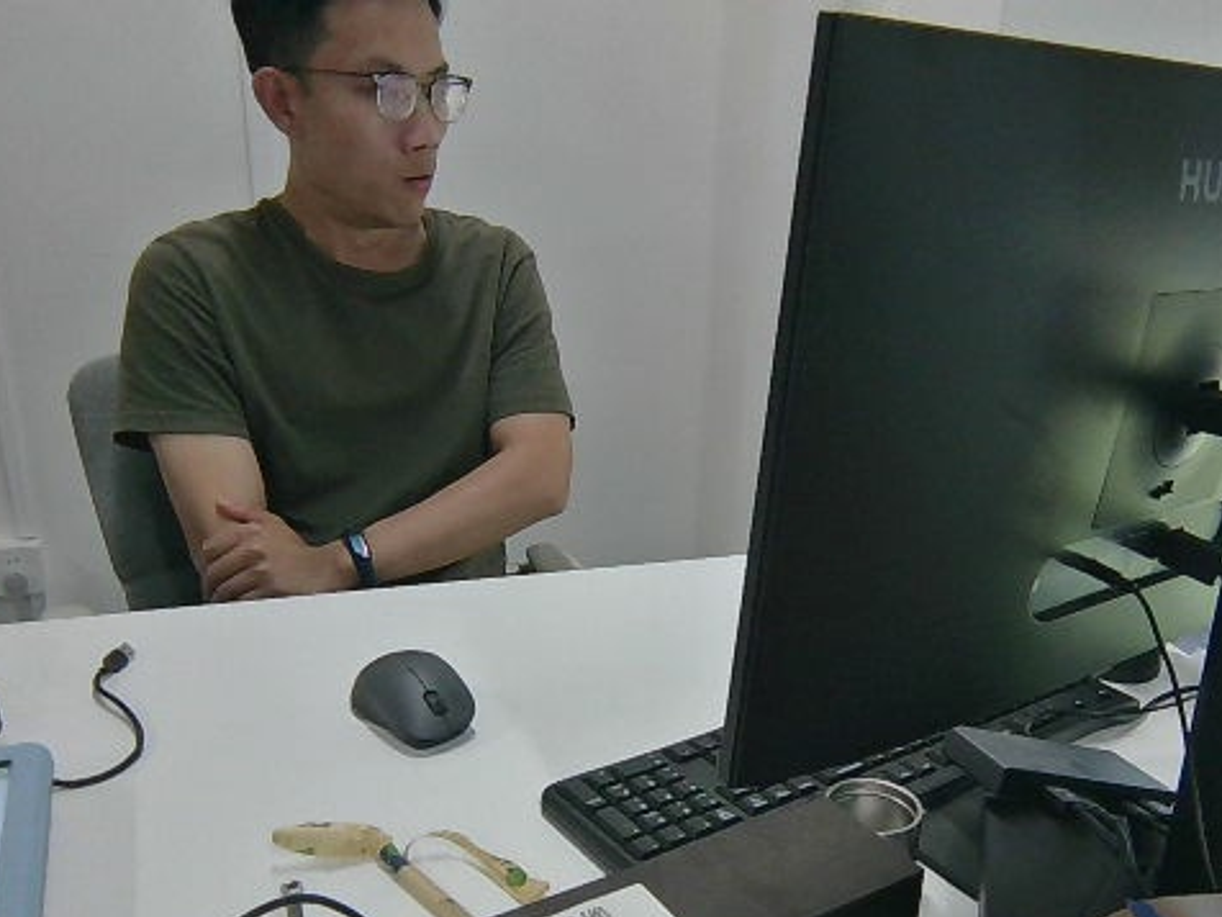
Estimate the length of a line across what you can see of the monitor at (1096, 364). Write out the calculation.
Actual size ≈ 31.2 cm
Edge pixels: (1054, 689), (1137, 58)
Size in the image = sqrt((1137 - 1054)^2 + (689 - 58)^2) = 636 px
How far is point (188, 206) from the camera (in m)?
1.937
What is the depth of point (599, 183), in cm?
218.7
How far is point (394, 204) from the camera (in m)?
1.174
